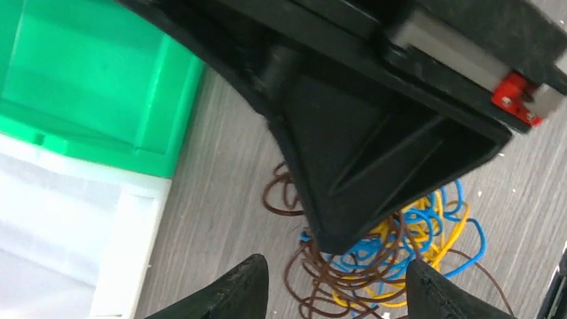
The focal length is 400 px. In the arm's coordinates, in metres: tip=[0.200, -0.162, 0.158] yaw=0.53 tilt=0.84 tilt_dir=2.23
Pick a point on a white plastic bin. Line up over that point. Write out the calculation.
White plastic bin: pixel (55, 216)
Going straight down, the gripper lands at: (368, 232)
Error right in the picture ≈ -0.255 m
Error up in the picture ≈ 0.012 m
Picture right, in the arm's axes = (cos(yaw), sin(yaw)) = (cos(0.53), sin(0.53)) = (0.863, 0.506)
Picture up, in the arm's axes = (-sin(yaw), cos(yaw)) = (-0.506, 0.863)
Move = error right × picture right + error up × picture up = -0.255 × (0.863, 0.506) + 0.012 × (-0.506, 0.863) = (-0.226, -0.119) m
Target = tip + move = (0.200, -0.162) + (-0.226, -0.119) = (-0.026, -0.281) m
Length of the move = √((-0.226)² + (-0.119)²) = 0.255 m
Already lined up (within 0.02 m)? 0.255 ≥ 0.02, so no
